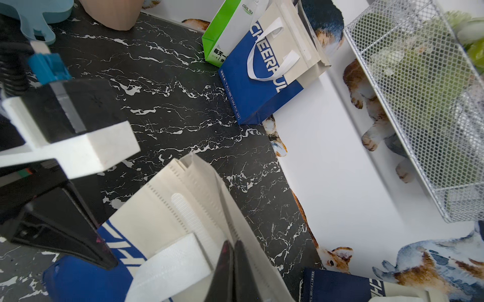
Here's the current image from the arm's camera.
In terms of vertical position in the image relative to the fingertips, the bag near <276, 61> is further up.
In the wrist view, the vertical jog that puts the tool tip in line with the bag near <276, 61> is 0.092 m up.
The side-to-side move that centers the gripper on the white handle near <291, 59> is 0.130 m right.
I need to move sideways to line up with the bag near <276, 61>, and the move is 0.102 m right.
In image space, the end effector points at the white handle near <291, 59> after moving up.
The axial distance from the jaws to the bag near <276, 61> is 0.425 m.
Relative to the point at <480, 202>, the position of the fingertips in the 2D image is lower.
